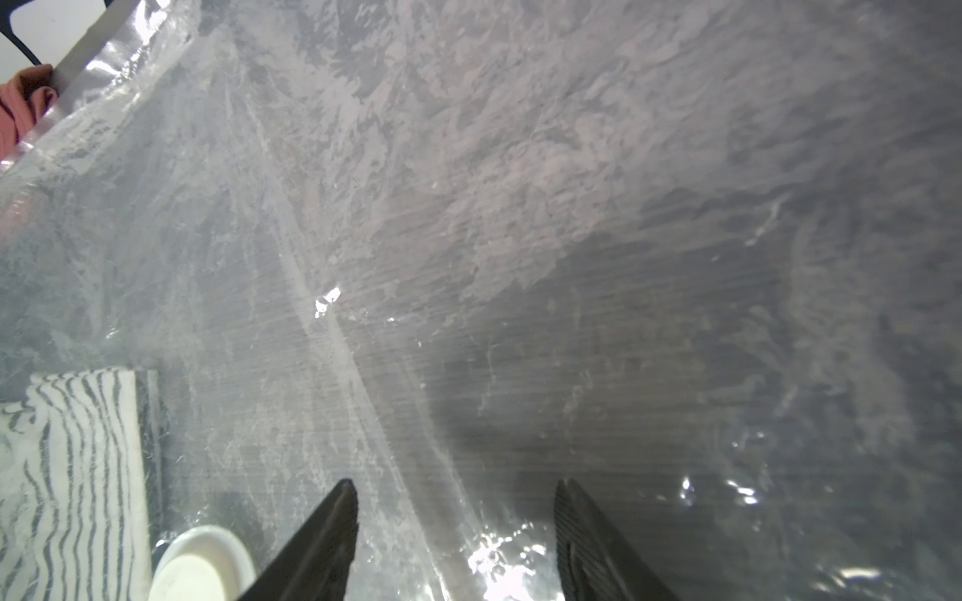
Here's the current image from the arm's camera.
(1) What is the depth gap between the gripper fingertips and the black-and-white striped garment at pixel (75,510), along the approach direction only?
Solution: 7.5 cm.
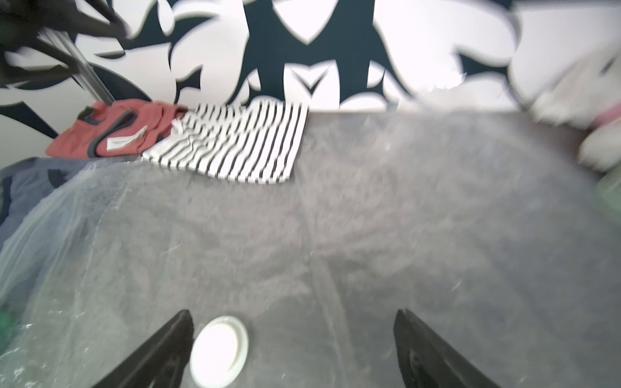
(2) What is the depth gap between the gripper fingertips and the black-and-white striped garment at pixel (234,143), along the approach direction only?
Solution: 34.2 cm.
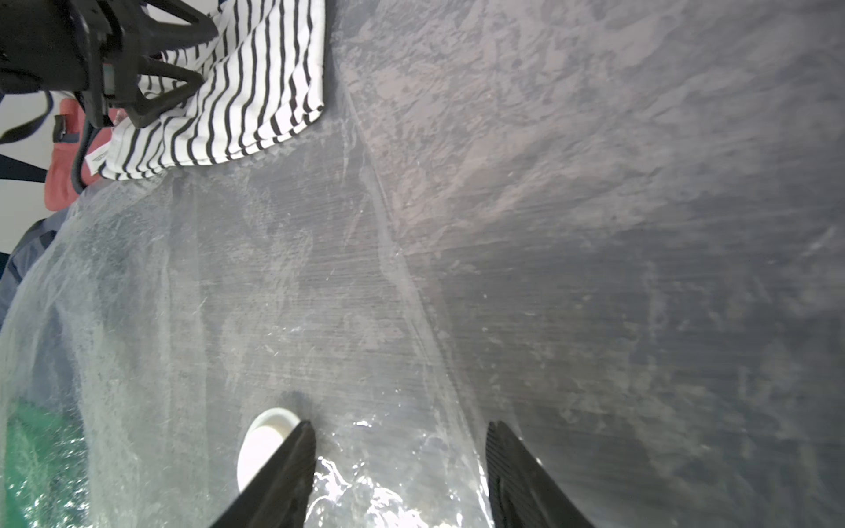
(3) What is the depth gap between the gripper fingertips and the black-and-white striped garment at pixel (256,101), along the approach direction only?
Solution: 21.6 cm.
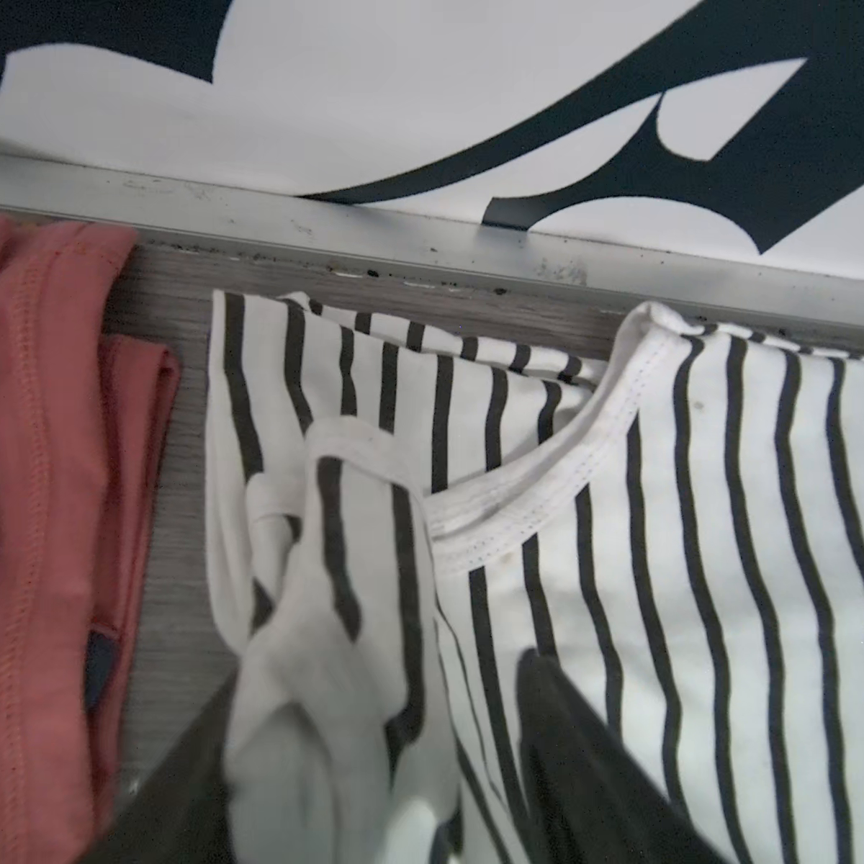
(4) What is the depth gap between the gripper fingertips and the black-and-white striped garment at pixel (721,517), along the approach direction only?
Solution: 6.5 cm.
